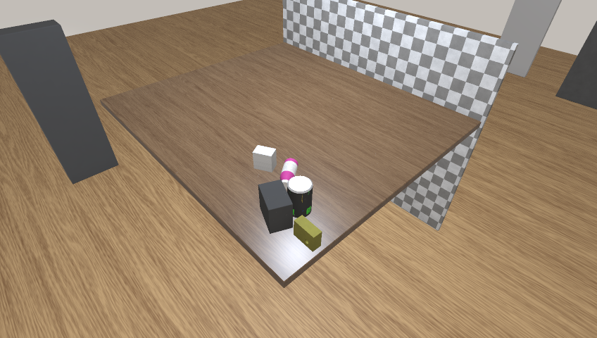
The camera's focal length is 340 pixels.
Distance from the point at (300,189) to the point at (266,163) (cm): 24.6
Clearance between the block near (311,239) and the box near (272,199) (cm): 2.0
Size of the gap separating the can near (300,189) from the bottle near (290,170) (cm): 5.0
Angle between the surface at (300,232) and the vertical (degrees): 1
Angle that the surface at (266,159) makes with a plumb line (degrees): 1
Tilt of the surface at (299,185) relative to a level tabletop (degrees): 0
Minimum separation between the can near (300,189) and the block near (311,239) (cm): 3.9
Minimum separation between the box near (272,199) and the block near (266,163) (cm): 15.0
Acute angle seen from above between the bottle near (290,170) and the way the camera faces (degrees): 9
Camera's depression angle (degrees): 40
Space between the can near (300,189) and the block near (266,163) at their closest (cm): 16.2
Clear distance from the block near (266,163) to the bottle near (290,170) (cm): 3.4
